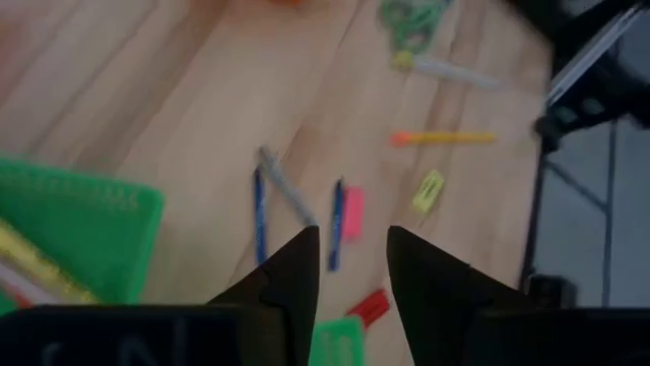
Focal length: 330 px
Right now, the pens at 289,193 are 0.20 m from the gripper tips.
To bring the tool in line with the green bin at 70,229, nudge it left.
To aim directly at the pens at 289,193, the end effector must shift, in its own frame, down.
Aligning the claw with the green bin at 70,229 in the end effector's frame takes 0.19 m left and 0.05 m down.
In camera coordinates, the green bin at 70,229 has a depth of 0.22 m.
